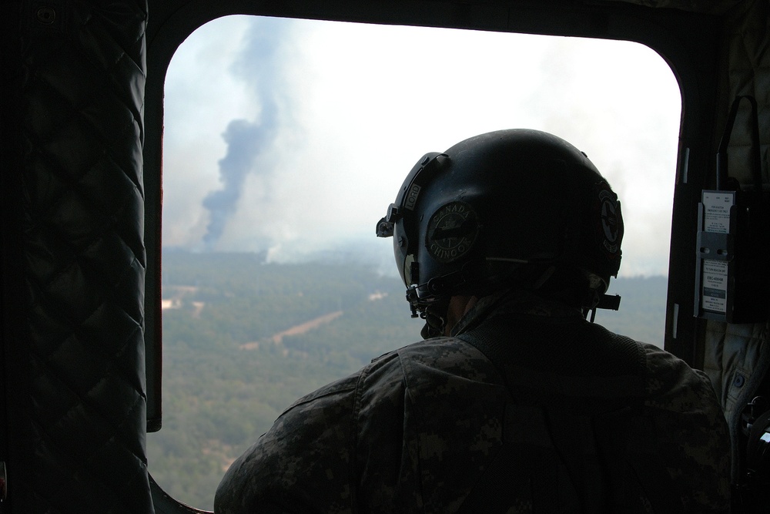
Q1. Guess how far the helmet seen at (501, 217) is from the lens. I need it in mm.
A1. 1081 mm

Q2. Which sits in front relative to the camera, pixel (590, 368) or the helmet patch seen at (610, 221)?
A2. pixel (590, 368)

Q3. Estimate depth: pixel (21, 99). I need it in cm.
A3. 115.8 cm

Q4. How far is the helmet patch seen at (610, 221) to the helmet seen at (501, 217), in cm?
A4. 14.7 cm

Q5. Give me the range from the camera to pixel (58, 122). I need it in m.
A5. 1.161 m

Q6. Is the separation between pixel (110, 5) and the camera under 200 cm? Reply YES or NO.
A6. YES

